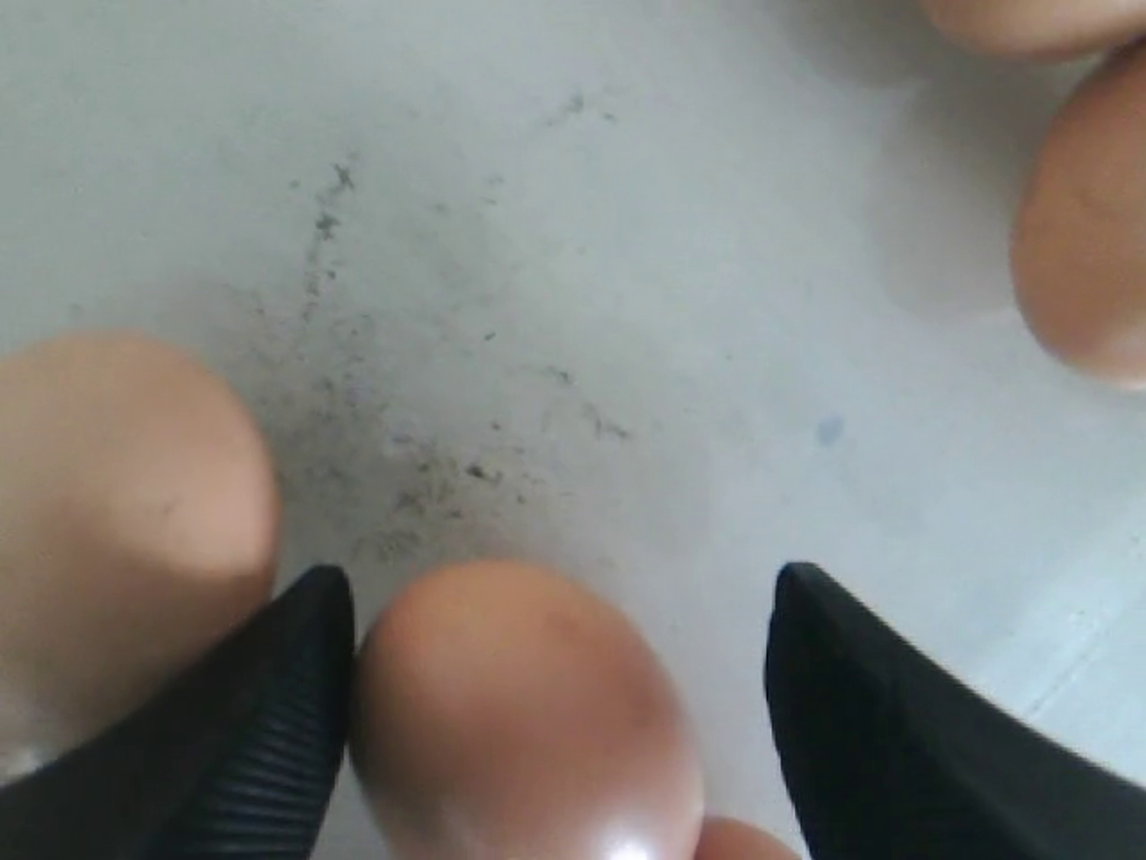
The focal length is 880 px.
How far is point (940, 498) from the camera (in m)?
0.155
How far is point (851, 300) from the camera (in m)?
0.143
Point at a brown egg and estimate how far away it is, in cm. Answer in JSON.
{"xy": [523, 730], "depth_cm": 9.5}
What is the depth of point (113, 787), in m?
0.070
